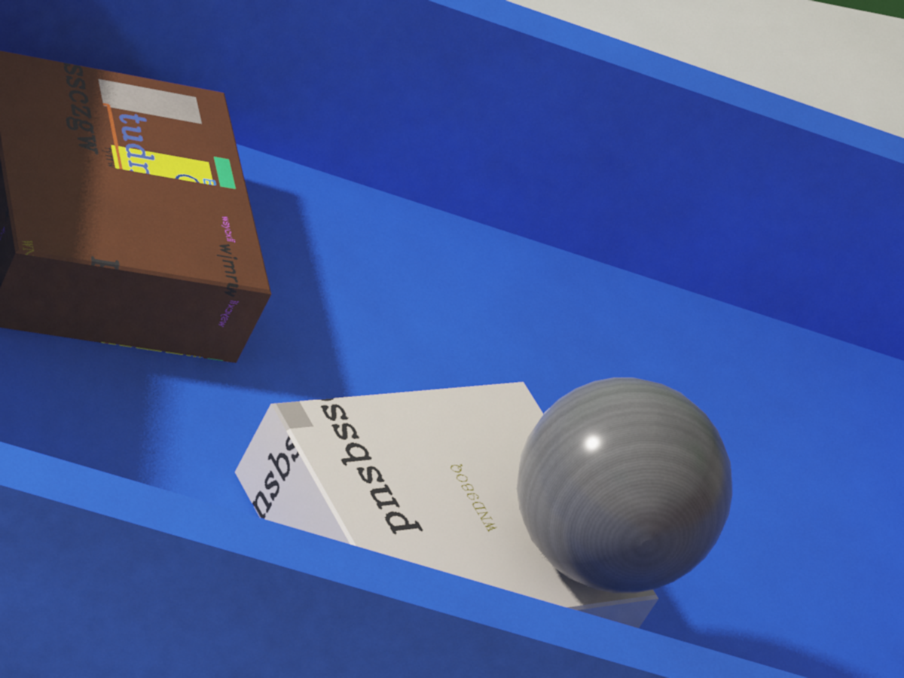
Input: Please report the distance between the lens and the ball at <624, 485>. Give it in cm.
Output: 81.4 cm
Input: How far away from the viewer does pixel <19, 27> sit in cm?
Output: 94.6 cm
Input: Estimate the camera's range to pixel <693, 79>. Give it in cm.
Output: 96.8 cm
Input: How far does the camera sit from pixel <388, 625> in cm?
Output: 76.0 cm
